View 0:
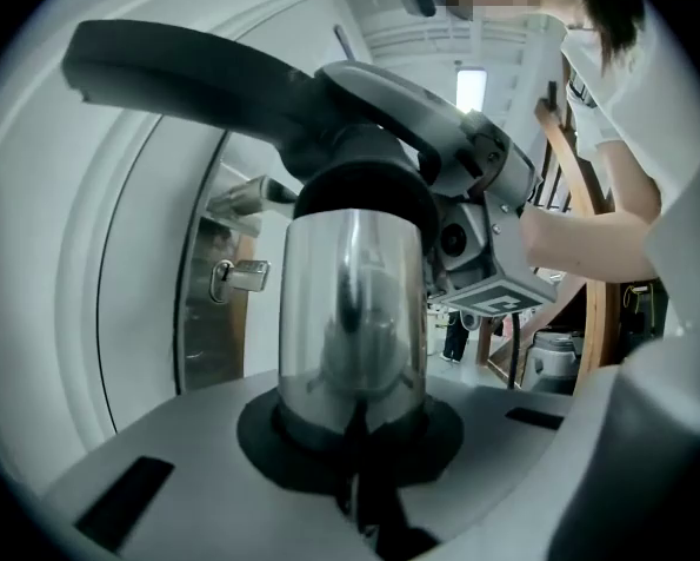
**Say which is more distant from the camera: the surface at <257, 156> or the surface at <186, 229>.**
the surface at <257, 156>

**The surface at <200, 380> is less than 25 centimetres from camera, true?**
yes

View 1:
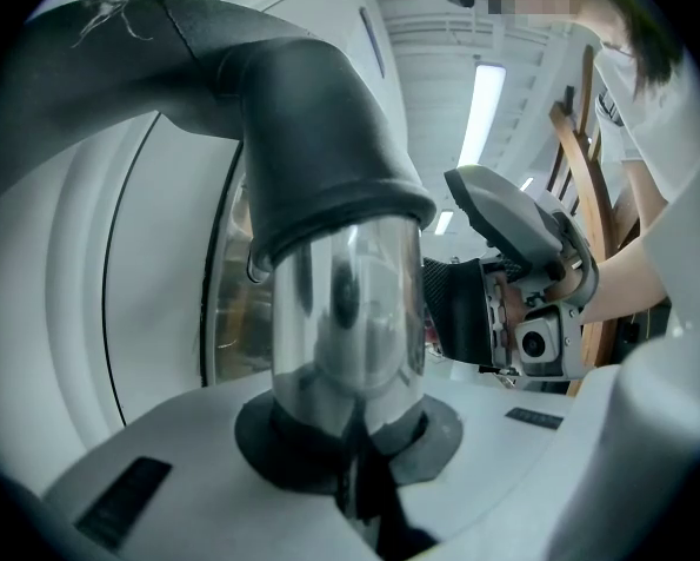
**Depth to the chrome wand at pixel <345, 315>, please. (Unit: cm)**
roughly 5.2 centimetres

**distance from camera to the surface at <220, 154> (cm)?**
roughly 8.7 centimetres

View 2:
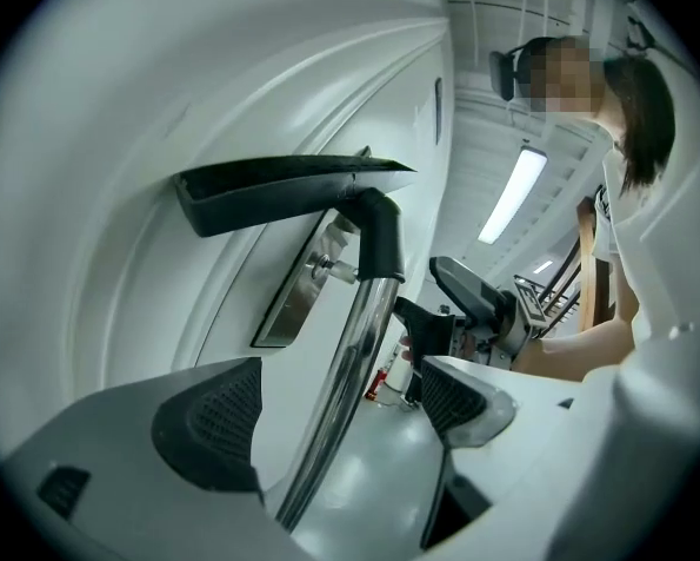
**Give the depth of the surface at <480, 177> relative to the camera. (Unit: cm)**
roughly 139.2 centimetres

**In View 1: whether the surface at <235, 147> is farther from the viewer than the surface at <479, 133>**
no

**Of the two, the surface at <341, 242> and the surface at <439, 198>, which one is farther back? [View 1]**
the surface at <439, 198>

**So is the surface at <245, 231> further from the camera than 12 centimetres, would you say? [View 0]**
yes

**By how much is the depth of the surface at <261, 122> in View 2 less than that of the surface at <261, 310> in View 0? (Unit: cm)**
11.4 centimetres

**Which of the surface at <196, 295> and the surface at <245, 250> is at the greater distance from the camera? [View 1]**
the surface at <245, 250>

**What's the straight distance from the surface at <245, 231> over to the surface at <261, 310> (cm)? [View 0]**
roughly 9.7 centimetres

